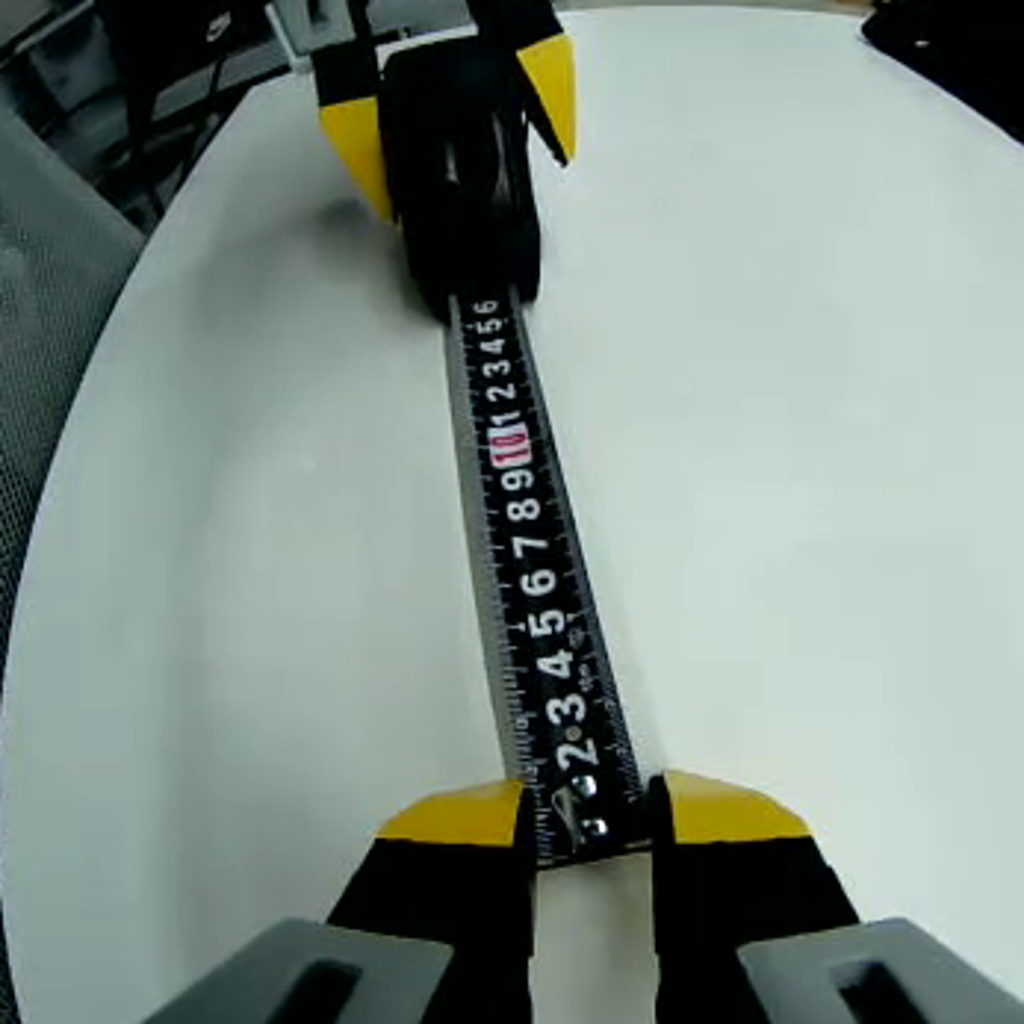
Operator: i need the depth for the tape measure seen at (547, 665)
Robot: 5.3 inches.
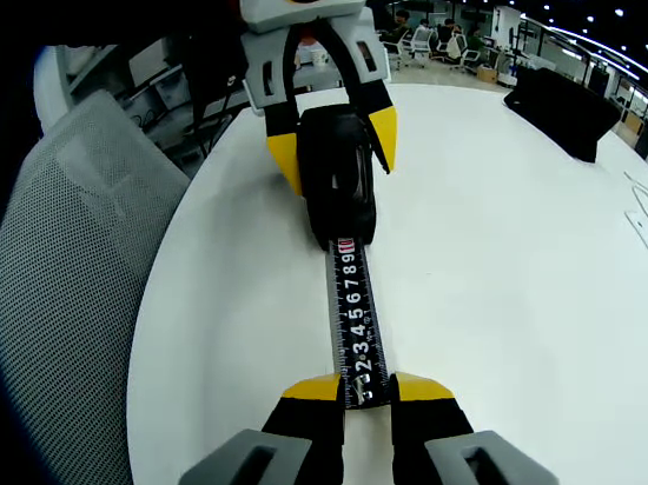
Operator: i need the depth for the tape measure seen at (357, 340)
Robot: 5.1 inches.
